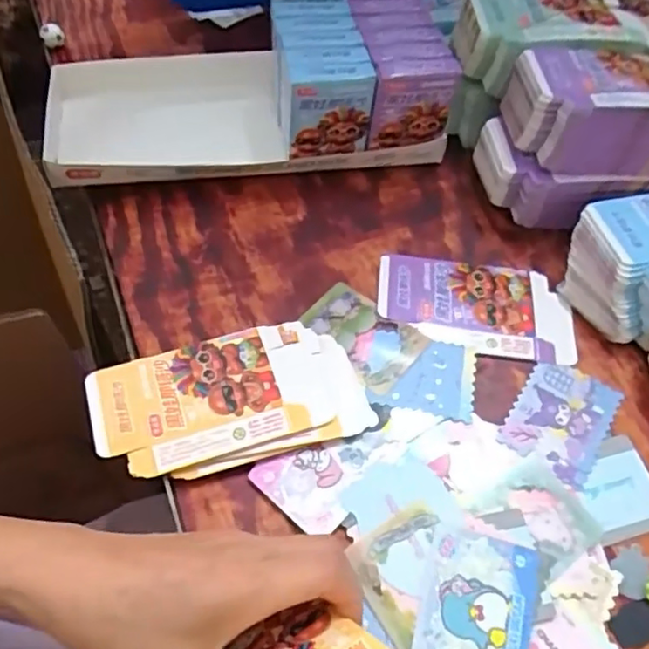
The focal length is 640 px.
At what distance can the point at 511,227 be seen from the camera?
540mm

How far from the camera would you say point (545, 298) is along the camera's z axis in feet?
1.64

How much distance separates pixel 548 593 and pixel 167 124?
1.690 feet

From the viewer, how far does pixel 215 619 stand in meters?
0.28

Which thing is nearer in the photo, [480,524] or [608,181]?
[480,524]

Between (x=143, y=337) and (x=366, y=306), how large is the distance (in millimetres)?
167

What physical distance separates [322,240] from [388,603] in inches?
11.09

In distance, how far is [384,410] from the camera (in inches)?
17.11

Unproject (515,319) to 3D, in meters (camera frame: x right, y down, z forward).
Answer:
(0.145, -0.004, 0.483)

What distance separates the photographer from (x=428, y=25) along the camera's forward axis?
53.7 centimetres

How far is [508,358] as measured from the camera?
46.8 cm

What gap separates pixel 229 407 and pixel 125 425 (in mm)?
67

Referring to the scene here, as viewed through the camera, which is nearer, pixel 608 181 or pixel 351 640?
pixel 351 640

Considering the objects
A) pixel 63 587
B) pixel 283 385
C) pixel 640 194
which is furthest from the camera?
pixel 640 194

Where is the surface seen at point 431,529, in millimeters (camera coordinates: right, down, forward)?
(65, 124, 386)

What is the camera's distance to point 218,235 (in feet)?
1.71

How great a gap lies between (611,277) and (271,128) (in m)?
0.34

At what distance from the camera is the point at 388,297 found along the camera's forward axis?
0.49 meters

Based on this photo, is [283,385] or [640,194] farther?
[640,194]

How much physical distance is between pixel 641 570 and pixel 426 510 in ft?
0.44

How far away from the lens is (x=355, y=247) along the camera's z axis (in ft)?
1.70

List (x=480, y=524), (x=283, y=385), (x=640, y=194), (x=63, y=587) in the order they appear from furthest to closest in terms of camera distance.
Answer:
(x=640, y=194) > (x=283, y=385) > (x=480, y=524) > (x=63, y=587)

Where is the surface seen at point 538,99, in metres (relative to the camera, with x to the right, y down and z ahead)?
(0.160, -0.168, 0.476)
